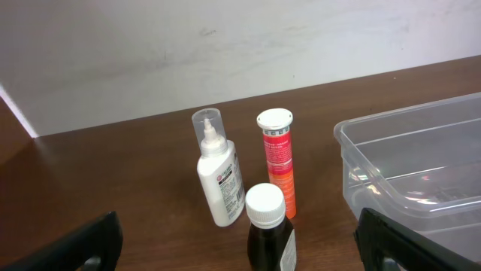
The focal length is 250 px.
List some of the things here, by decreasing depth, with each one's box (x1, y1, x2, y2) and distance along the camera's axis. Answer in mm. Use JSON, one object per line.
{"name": "clear plastic container", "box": [334, 93, 481, 262], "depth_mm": 312}
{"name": "white glue bottle", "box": [192, 108, 245, 227], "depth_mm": 254}
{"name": "red orange tube", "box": [257, 108, 297, 219], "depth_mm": 225}
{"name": "dark bottle with white cap", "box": [246, 183, 297, 271], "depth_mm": 182}

